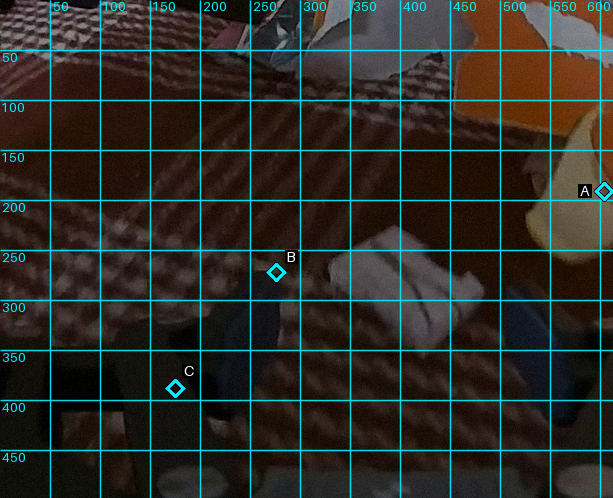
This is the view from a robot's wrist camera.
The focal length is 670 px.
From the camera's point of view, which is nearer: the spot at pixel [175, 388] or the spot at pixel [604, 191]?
The spot at pixel [175, 388].
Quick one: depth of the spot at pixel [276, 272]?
22.1 centimeters.
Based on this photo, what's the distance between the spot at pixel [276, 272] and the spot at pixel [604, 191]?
11.0 centimeters.
